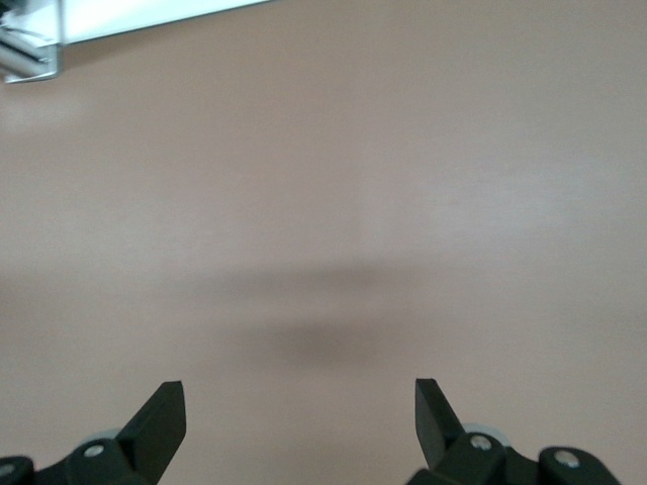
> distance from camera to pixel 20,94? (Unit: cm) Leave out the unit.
52.9
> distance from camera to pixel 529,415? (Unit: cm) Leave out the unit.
39.9
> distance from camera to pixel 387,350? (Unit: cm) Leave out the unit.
43.3
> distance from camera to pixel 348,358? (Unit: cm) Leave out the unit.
44.4
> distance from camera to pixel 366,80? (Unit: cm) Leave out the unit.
42.8
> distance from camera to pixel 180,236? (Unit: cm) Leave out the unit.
48.5
